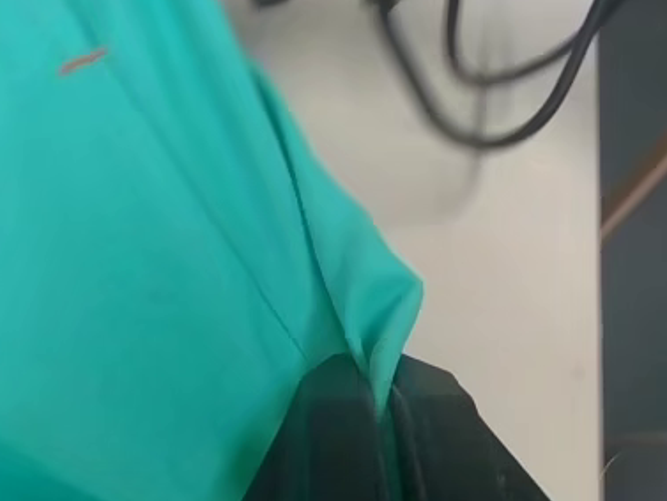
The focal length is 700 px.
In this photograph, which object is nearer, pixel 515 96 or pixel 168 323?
pixel 168 323

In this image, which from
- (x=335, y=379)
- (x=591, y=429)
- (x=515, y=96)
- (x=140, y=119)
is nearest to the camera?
(x=335, y=379)

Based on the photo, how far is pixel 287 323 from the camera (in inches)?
3.94

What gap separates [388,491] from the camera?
71 mm

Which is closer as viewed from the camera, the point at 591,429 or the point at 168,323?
the point at 168,323

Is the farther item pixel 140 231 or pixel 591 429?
pixel 591 429

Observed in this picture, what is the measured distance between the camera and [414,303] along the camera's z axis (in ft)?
0.306

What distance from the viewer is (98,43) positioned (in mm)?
117

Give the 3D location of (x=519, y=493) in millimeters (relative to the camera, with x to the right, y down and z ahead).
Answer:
(18, 24, 67)

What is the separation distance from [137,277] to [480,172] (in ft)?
0.656

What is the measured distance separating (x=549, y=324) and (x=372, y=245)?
0.532 feet

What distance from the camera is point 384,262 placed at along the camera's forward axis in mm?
97

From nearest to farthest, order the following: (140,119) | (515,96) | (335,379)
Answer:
1. (335,379)
2. (140,119)
3. (515,96)

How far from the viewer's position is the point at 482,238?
26.2cm

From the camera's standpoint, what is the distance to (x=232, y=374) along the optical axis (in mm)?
100

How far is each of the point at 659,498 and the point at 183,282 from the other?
1.151 feet

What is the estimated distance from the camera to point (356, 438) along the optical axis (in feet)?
0.230

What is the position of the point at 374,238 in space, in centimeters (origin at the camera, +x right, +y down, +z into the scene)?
(0.6, -0.2, 10.1)

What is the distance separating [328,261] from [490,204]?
7.38 inches

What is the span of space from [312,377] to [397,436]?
0.013 metres

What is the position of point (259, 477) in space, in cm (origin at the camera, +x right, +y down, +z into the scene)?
(-0.8, 2.3, 7.0)

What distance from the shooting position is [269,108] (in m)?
0.110
